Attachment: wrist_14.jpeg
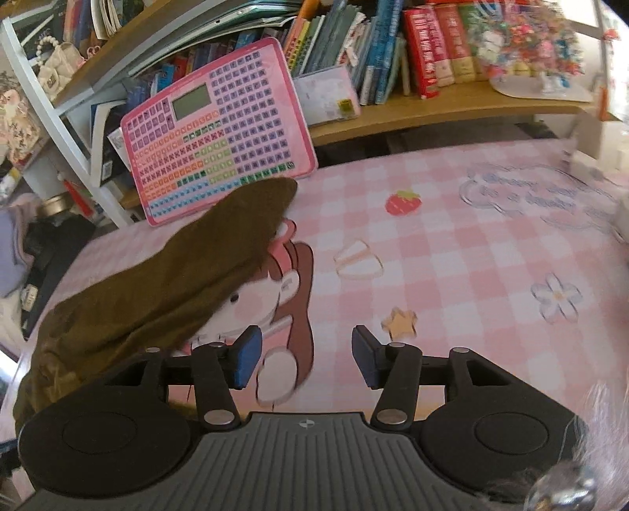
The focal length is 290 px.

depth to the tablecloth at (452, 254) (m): 0.22
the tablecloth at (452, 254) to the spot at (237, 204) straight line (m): 0.22
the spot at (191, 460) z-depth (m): 0.04
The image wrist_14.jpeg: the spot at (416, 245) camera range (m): 0.24
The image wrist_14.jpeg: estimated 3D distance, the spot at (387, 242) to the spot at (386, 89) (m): 0.27
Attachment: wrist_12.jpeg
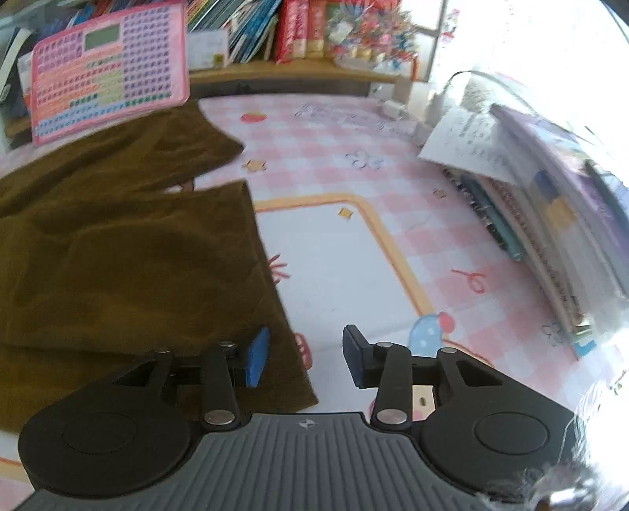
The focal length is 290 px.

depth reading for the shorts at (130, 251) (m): 0.19
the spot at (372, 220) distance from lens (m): 0.25
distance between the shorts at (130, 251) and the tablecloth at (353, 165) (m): 0.24
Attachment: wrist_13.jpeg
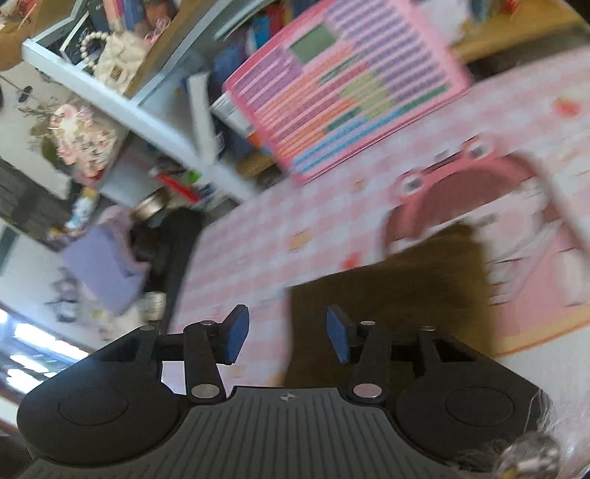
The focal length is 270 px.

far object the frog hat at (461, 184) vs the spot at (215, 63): spot at (215, 63)
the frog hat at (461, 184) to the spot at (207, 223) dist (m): 0.58
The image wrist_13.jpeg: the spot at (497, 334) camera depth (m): 0.16
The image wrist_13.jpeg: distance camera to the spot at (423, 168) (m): 0.28
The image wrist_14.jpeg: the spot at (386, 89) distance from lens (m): 0.37
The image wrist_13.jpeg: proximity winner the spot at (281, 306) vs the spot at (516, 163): spot at (516, 163)
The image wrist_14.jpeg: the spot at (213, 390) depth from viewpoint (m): 0.07
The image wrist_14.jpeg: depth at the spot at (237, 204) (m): 0.31
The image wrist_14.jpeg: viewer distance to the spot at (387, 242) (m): 0.25
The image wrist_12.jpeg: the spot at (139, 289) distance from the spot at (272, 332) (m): 0.10
